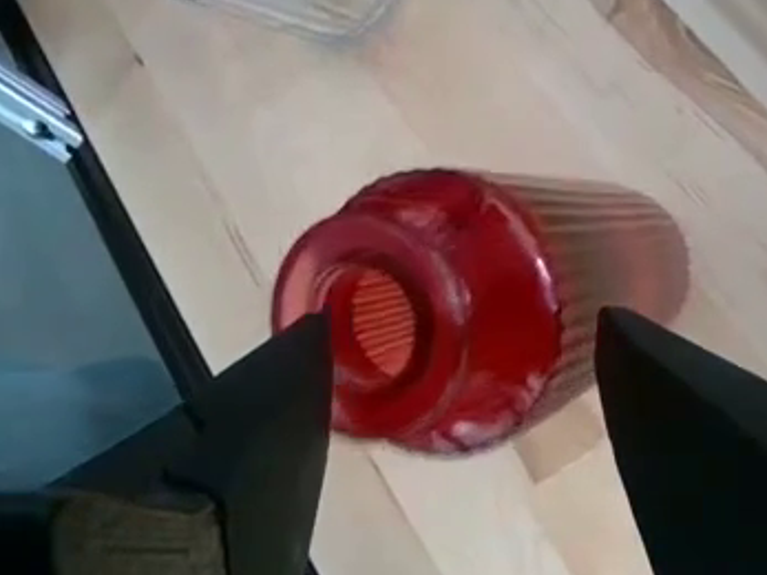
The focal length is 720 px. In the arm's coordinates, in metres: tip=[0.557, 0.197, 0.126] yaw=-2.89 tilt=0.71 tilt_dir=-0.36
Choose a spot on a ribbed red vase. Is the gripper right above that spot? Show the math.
Ribbed red vase: at (460, 270)
Spot straight below the gripper: (467, 339)
Offset right in the picture: about 0.002 m
Offset up in the picture: about 0.011 m
Picture right, in the arm's axes = (cos(yaw), sin(yaw)) = (cos(-2.89), sin(-2.89)) = (-0.969, -0.249)
Picture up, in the arm's axes = (-sin(yaw), cos(yaw)) = (0.249, -0.969)
Move = offset right * picture right + offset up * picture up = 0.002 * (-0.969, -0.249) + 0.011 * (0.249, -0.969) = (0.001, -0.011) m
Goal = tip + move = (0.557, 0.197) + (0.001, -0.011) = (0.558, 0.186) m
Distance to move = sqrt(0.001^2 + (-0.011)^2) = 0.011 m
Lined up (within 0.02 m)? 0.011 < 0.02, so yes
